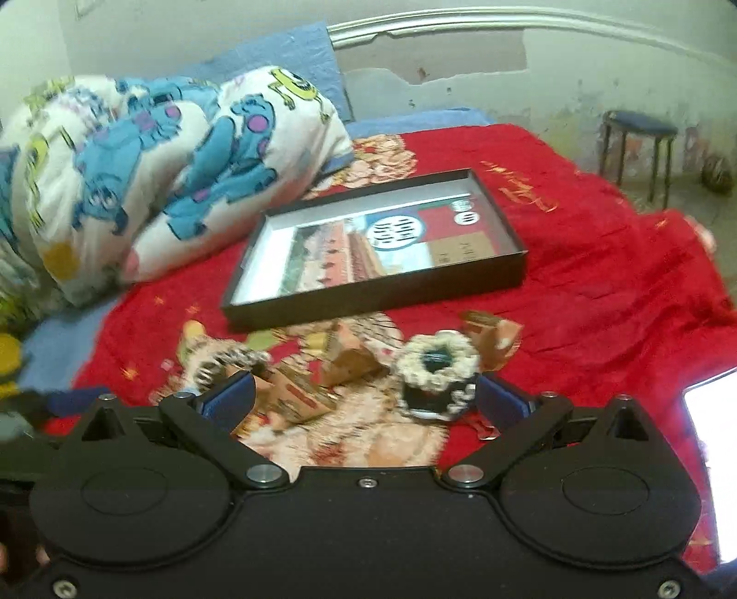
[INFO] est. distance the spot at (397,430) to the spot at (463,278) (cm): 16
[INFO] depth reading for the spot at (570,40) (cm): 92
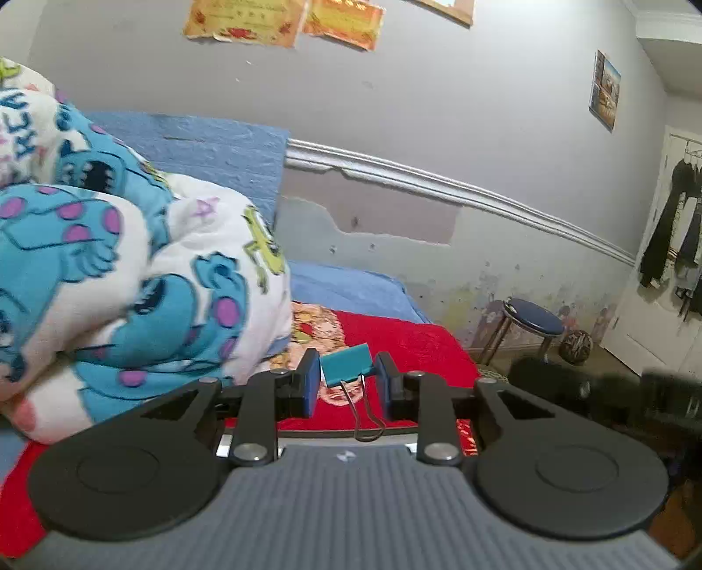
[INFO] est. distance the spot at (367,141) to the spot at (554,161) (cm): 100
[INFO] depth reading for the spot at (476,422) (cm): 8
